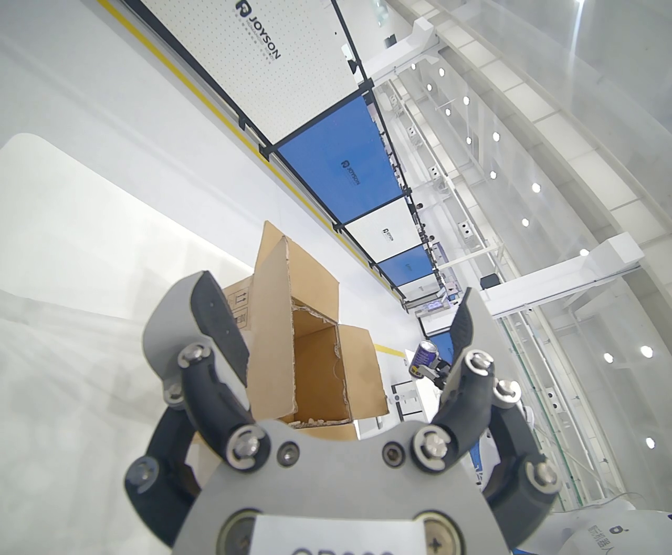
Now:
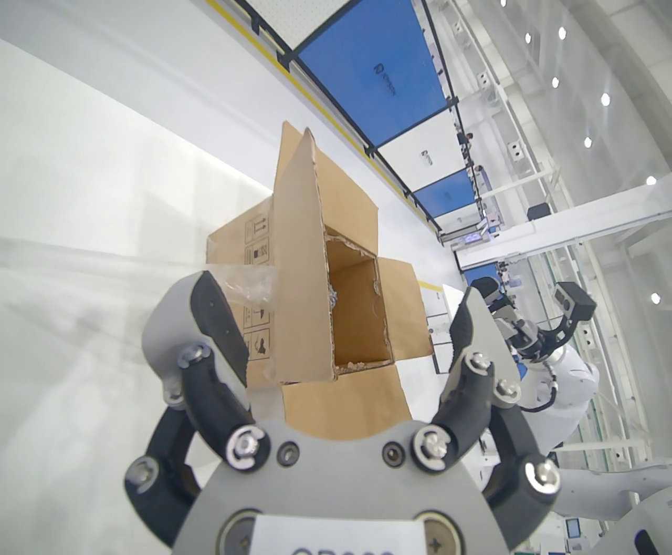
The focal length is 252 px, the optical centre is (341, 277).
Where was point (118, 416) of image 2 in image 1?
[98, 463]
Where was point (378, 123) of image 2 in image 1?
[345, 205]
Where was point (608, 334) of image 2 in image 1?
[570, 396]
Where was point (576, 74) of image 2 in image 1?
[511, 168]
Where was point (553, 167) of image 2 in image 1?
[497, 244]
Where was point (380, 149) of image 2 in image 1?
[347, 226]
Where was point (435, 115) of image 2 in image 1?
[393, 201]
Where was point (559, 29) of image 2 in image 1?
[493, 134]
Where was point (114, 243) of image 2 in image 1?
[115, 308]
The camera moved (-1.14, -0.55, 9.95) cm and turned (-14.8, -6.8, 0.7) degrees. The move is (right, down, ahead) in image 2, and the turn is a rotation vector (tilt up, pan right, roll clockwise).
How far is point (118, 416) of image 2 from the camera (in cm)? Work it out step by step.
Match in image 1: (98, 463)
Lens distortion: too large to triangulate
Depth by eye ~ 25.9 cm
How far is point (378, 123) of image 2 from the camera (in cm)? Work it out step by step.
Match in image 1: (345, 205)
Lens distortion: small
With the camera's turn undone = (345, 205) rotated by (14.8, 6.8, -0.7) degrees = (376, 126)
Disparity in y = 126 - 123 = 3 px, too small to triangulate
Depth by eye ~ 280.0 cm
